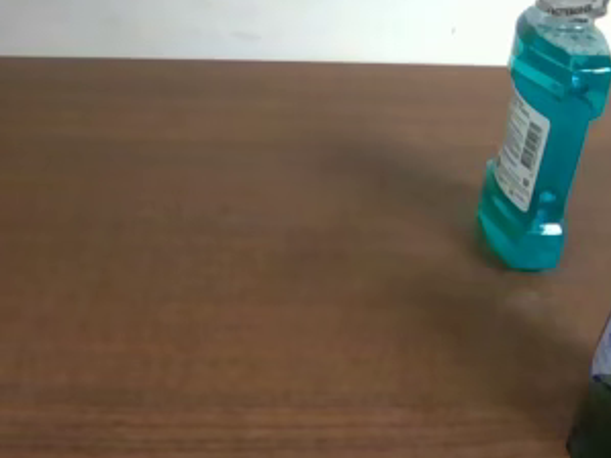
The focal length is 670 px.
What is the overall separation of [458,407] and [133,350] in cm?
15.7

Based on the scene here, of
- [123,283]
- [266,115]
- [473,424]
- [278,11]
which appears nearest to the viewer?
[473,424]

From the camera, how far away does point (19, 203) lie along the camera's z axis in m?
0.425

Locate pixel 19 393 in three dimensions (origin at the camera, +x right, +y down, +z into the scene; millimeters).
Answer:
(-134, 77, 307)

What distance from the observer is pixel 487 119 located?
0.541 metres

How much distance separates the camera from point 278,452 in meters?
0.291

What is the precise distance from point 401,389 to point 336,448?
0.046 m

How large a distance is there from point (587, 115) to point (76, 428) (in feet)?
0.920

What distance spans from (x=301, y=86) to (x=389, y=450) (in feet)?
1.193

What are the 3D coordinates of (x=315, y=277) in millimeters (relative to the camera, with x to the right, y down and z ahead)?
(5, 27, 382)

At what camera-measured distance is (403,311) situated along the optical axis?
1.189 ft

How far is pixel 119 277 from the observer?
1.223 feet

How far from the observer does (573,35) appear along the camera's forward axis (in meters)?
0.320

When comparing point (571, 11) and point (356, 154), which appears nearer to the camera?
point (571, 11)

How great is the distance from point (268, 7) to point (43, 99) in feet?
0.707

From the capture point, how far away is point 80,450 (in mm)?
286

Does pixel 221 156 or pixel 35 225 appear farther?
pixel 221 156

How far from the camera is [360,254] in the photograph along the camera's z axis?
0.399m

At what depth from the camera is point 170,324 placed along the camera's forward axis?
347 mm

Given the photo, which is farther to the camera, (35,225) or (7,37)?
(7,37)

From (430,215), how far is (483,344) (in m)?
0.109

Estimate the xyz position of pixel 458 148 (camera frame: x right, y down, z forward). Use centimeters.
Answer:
(11.4, -6.1, 50.3)

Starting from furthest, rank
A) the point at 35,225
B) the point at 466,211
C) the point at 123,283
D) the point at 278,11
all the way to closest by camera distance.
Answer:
1. the point at 278,11
2. the point at 466,211
3. the point at 35,225
4. the point at 123,283
